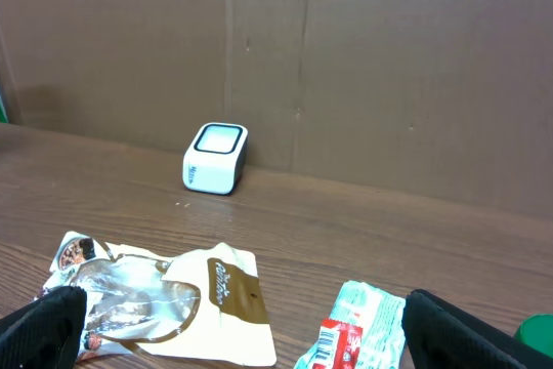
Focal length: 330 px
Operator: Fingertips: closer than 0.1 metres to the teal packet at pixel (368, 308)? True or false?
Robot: False.
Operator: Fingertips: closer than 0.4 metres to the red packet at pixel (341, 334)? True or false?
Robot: True.
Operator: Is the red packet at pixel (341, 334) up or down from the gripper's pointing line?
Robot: Down.
